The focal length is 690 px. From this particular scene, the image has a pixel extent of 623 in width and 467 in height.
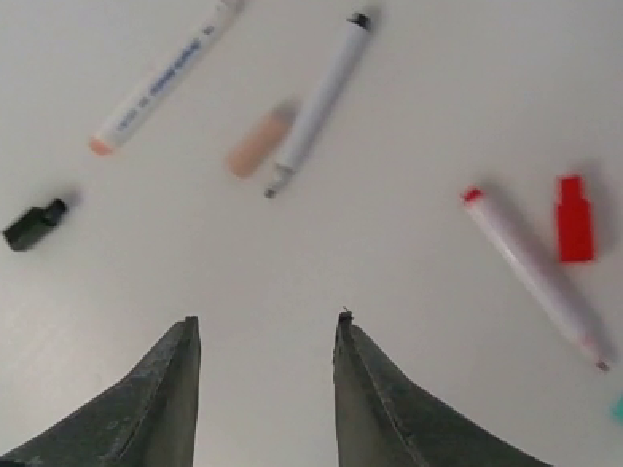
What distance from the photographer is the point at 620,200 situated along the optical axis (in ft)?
0.888

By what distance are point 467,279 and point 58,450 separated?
226 mm

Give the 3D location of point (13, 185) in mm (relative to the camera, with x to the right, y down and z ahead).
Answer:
(-152, -24, 343)

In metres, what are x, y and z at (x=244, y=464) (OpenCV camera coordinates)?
(-0.031, 0.105, 0.307)

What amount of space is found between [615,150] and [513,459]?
0.220 m

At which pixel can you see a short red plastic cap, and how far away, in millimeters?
[574,219], 267 millimeters

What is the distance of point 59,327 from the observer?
13.15 inches

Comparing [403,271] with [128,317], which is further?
[128,317]

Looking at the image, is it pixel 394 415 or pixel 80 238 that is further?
pixel 80 238

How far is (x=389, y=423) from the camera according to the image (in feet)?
0.296

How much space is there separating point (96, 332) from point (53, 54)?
14.0cm

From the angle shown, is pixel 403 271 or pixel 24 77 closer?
pixel 403 271

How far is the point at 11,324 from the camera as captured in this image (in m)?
0.342

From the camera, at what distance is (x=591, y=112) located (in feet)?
0.900

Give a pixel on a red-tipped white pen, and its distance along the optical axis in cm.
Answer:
(534, 273), 27.3 cm

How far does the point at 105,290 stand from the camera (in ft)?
1.075

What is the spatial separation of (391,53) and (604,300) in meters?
0.132

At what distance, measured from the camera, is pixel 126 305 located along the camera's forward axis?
1.066ft

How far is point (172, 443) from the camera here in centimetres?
9.8
